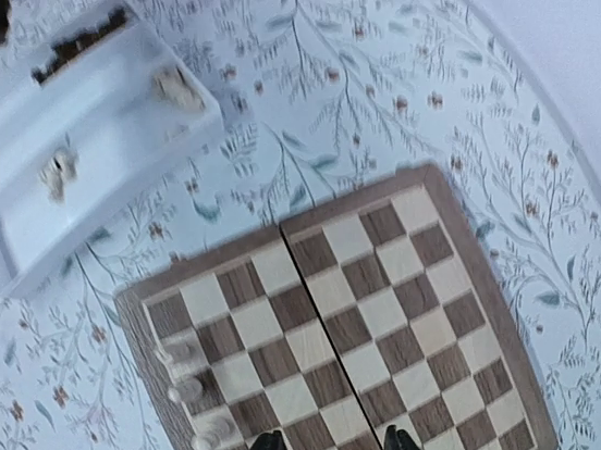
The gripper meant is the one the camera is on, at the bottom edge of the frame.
The alignment correction needed for the white tray at (127, 135) in the gripper's own frame is 19 centimetres left and 6 centimetres up.
Projected onto the approach axis, the distance from the fingertips to the white tray at (127, 135) comes to 27 centimetres.
